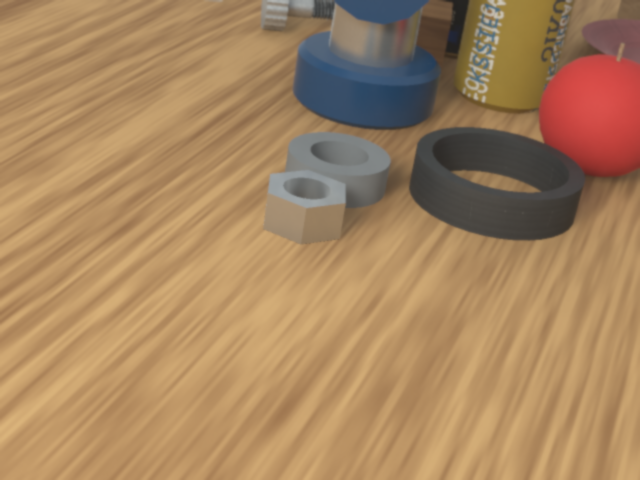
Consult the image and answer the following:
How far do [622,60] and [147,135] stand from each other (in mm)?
278

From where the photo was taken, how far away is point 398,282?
55.0 centimetres

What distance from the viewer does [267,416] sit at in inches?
17.46

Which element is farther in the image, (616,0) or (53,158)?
(616,0)

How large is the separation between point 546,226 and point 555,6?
0.635 ft

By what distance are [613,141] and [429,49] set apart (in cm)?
18.4

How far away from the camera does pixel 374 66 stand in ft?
2.333

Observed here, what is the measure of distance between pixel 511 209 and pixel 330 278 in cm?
11.3

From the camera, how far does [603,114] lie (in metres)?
0.655

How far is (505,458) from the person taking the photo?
1.448 ft

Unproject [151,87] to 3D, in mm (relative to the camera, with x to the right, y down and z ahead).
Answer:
(-105, -95, 725)

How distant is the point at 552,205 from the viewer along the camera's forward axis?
0.604 metres

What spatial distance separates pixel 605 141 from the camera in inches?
25.97

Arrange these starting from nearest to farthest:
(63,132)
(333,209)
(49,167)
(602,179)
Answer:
1. (333,209)
2. (49,167)
3. (63,132)
4. (602,179)

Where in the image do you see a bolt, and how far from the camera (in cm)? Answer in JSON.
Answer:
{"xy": [293, 8], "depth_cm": 84.8}

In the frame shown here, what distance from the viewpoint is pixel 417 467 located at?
42.9 cm

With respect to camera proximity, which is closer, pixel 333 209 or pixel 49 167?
pixel 333 209

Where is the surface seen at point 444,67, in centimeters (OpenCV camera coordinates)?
(9.0, -12.5, 83.9)
